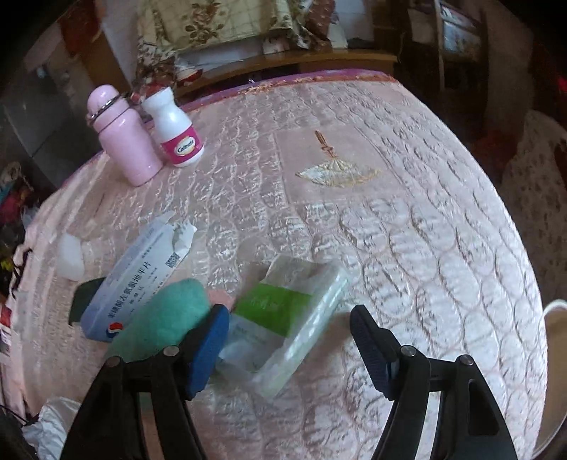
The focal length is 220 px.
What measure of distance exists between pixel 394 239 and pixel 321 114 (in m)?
0.215

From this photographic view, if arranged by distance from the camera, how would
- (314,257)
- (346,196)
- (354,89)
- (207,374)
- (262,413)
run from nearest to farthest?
(207,374) < (262,413) < (314,257) < (346,196) < (354,89)

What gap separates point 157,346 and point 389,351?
4.04 inches

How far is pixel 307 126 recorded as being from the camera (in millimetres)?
243

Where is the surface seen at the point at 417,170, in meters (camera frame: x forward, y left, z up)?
(0.173, -0.126, 0.076)

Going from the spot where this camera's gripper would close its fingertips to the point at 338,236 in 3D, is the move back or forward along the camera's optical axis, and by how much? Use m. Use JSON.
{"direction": "forward", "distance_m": 0.023}

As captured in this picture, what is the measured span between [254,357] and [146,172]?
287 millimetres

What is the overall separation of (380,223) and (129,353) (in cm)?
18.2

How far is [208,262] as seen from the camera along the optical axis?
163 millimetres

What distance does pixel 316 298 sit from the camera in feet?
0.367

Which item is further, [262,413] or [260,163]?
[260,163]

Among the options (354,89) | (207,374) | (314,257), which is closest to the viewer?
(207,374)

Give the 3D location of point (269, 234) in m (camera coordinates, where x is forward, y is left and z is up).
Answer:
(0.165, 0.014, 0.011)

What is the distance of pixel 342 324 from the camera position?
0.121 metres

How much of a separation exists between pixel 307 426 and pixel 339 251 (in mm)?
115

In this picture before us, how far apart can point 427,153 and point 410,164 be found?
0.122 ft

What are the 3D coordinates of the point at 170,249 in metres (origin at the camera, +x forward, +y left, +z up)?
(0.145, 0.086, -0.001)

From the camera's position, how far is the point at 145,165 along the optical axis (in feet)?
0.790

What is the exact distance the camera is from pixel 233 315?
0.117 m

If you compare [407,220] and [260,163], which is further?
[260,163]

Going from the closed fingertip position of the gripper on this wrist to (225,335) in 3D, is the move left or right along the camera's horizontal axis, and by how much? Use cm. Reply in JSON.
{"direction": "left", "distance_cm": 3.3}

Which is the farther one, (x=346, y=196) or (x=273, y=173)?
(x=273, y=173)

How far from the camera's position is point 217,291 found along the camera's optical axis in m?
0.144

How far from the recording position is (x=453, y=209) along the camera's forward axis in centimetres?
14.4

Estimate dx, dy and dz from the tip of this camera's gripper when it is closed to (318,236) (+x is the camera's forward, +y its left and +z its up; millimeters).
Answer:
(27, -21, 45)

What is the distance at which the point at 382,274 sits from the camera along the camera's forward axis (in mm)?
132

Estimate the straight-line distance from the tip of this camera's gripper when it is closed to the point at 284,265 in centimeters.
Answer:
2.7
